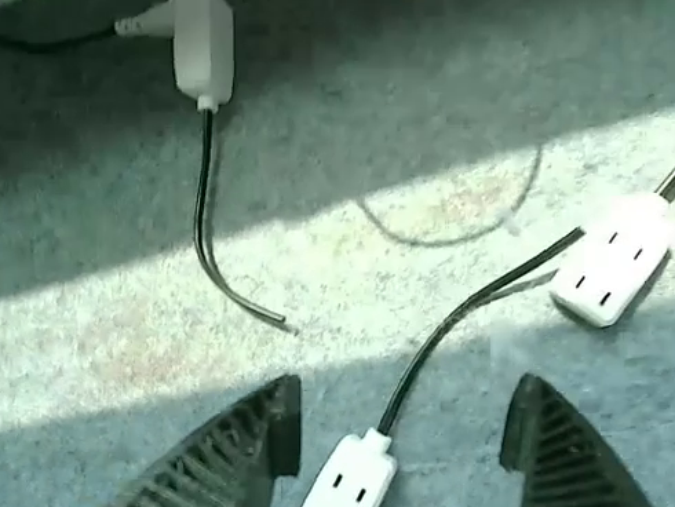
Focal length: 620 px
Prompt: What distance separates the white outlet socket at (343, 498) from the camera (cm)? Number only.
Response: 26.9

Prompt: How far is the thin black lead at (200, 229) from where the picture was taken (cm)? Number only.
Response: 32.7

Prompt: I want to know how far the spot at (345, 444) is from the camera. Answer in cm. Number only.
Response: 27.4

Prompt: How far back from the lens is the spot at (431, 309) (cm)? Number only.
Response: 29.1

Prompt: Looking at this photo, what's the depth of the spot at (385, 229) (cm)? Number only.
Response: 30.3

